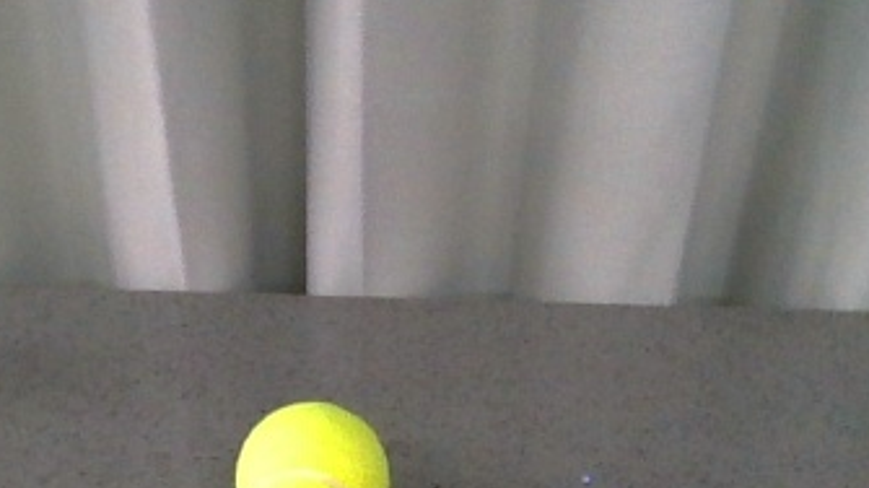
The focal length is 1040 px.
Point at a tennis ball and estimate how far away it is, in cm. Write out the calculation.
Location: (312, 478)
Endpoints: (237, 480), (387, 480)
Size in pixels = 387 - 237 = 150 px
Real size ~ 6.5 cm
Depth = focal length * real size / size in pixels = 1040 * 6.5 / 150 = 45.1 cm
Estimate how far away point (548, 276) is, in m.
0.676
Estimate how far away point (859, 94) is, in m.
0.603
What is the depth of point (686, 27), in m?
0.555
